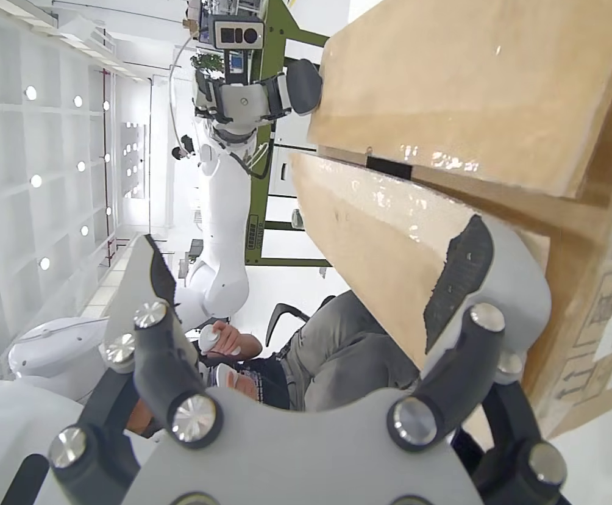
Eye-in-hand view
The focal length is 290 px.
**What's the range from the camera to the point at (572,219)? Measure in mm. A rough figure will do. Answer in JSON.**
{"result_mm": 97}

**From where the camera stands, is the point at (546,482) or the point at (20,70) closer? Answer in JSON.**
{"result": "point at (546,482)"}

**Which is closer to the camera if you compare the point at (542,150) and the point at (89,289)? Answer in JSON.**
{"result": "point at (542,150)"}

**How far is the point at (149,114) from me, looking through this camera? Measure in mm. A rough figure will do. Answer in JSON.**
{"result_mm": 5680}

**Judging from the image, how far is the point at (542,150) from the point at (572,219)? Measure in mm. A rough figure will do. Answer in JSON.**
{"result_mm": 28}

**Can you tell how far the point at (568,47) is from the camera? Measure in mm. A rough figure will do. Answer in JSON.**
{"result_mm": 83}

